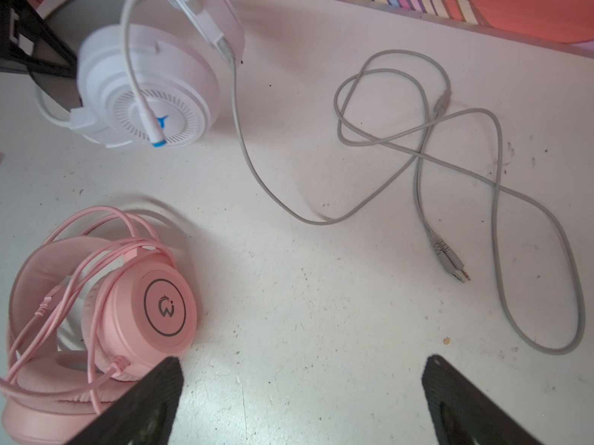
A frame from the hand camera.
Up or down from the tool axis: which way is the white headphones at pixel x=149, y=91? up
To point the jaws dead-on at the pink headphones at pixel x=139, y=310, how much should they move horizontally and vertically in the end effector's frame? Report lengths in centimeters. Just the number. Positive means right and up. (-13.4, -6.8)
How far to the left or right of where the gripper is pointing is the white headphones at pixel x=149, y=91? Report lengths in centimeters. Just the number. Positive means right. -11.2
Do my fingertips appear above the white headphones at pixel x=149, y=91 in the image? no
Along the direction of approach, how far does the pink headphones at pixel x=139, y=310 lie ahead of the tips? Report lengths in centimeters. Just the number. 10.0
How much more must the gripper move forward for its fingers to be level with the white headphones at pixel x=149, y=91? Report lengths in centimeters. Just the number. 15.3
